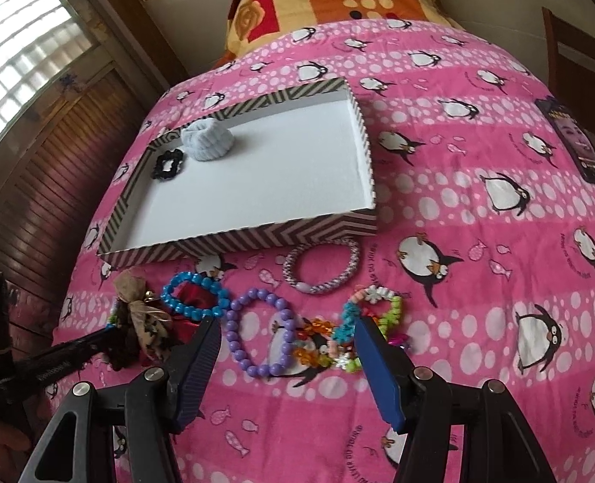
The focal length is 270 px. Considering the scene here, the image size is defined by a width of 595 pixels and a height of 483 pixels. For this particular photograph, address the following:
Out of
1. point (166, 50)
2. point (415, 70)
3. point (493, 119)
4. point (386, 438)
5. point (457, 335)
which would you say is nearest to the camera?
point (386, 438)

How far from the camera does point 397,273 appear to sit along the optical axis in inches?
7.49

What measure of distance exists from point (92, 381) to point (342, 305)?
30.6 centimetres

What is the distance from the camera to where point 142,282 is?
231mm

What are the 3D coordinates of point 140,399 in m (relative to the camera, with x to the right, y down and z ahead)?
(-0.045, 0.045, 0.056)

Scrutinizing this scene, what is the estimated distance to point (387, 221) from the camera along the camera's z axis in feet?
0.707

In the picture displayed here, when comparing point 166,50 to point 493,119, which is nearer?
point 493,119

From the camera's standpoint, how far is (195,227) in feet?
0.915

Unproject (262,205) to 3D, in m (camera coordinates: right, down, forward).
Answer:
(-0.034, -0.036, 0.263)

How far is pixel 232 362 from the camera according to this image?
0.191 meters

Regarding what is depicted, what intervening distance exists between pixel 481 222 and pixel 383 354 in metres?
0.173

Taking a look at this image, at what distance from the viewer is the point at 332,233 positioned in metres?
0.205

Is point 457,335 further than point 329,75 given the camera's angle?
No

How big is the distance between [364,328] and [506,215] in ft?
0.613

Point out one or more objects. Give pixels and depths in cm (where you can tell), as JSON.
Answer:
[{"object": "pink-white woven bracelet", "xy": [321, 265]}, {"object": "wooden chair", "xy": [582, 56]}, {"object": "phone", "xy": [578, 142]}, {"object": "tray", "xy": [237, 241], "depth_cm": 22.0}, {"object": "colourful charm bracelet", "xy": [372, 314]}, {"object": "blue bead bracelet", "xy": [194, 297]}]

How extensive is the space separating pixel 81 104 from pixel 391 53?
0.696 meters

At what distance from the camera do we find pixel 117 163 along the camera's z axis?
58.0 centimetres

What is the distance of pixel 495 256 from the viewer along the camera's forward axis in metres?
0.169
